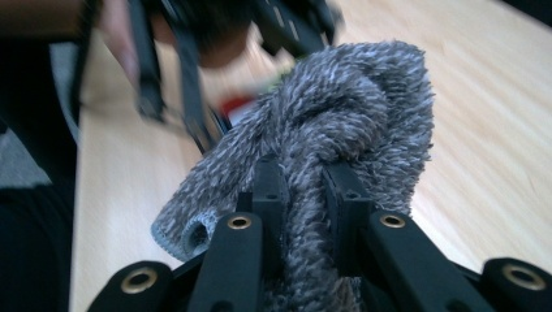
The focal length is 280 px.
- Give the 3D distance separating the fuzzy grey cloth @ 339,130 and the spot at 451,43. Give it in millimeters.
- It comes to 374 mm.
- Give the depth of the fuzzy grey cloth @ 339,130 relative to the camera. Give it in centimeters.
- The depth is 9.1 cm.
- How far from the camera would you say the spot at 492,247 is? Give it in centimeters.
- The spot at 492,247 sits about 20.2 cm away.
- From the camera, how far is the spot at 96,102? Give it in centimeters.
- I'd estimate 28.0 cm.
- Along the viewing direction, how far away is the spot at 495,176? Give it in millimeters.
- Estimated at 240 mm.
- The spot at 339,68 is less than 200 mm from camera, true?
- Yes
